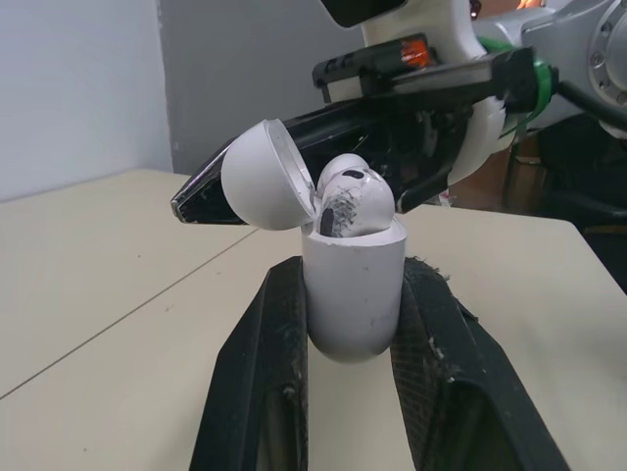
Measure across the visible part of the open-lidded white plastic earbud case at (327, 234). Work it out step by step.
Physical size ~ 5.1 cm
Edges: (260, 123), (391, 338)
Apparent size = sqrt((391 - 260)**2 + (338 - 123)**2) = 252 px
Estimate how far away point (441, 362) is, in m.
0.06
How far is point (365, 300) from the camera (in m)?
0.07
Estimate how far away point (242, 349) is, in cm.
6.4
